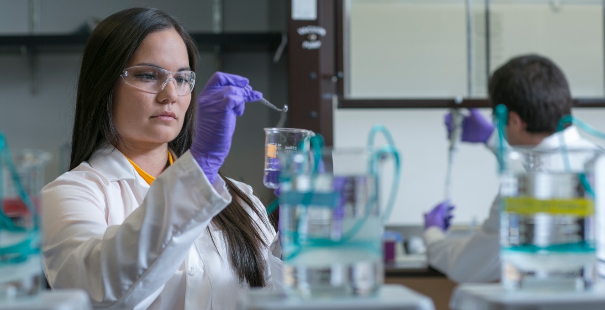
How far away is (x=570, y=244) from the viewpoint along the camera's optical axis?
70 cm

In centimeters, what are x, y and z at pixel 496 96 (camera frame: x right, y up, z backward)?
(69, 21, -218)

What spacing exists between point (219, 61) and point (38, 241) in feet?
9.54

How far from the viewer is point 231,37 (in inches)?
125

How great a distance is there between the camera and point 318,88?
111 inches

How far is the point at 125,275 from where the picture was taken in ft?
3.40

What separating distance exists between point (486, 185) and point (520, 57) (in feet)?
3.63

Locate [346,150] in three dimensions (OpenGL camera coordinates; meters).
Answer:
(0.05, 0.00, -0.70)

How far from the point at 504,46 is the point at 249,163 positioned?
153 centimetres

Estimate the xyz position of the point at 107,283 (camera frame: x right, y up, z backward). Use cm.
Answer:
(-33, -22, -104)

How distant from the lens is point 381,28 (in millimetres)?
3090

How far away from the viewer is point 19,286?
0.64 meters

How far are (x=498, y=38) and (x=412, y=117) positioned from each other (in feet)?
1.92

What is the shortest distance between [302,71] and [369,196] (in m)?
2.15

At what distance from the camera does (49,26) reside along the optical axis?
353 cm

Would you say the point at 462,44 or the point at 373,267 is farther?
the point at 462,44

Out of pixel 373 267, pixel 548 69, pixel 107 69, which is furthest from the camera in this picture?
pixel 548 69

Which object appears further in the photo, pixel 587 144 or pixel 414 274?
pixel 414 274

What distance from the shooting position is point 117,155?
4.73 feet

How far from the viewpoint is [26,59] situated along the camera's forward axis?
3510 millimetres

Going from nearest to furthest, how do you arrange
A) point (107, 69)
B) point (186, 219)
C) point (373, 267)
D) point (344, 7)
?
point (373, 267) → point (186, 219) → point (107, 69) → point (344, 7)

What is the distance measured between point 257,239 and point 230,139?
454mm

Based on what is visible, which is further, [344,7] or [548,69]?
[344,7]
